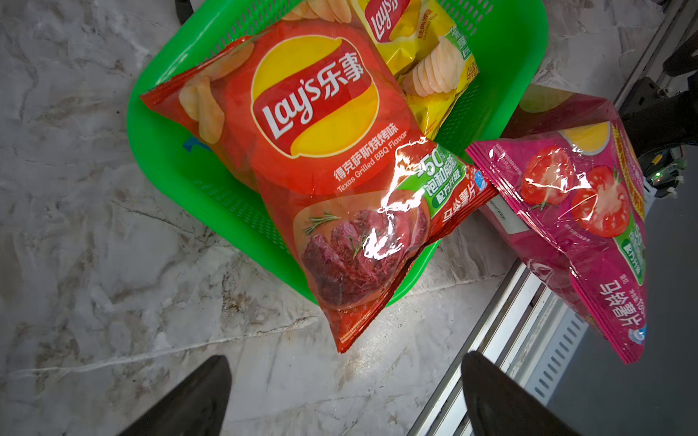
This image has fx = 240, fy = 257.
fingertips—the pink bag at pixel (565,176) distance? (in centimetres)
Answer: 21.9 cm away.
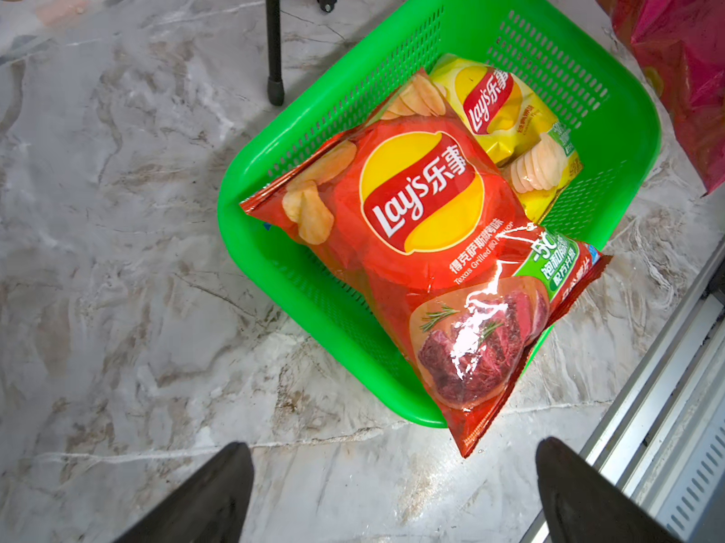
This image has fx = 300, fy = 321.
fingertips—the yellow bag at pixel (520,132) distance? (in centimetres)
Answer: 29.2 cm away.
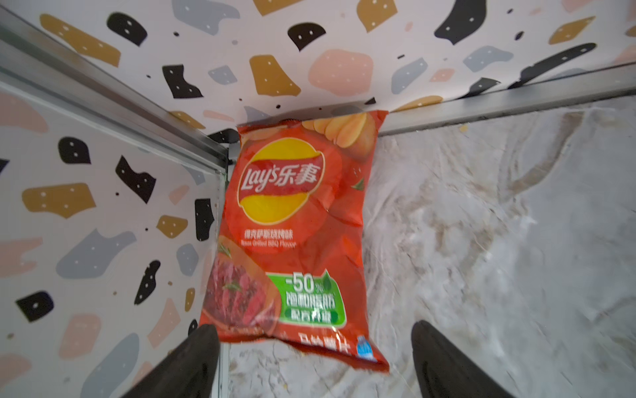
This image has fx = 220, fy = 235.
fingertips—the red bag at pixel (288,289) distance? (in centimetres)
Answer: 7.3 cm away.
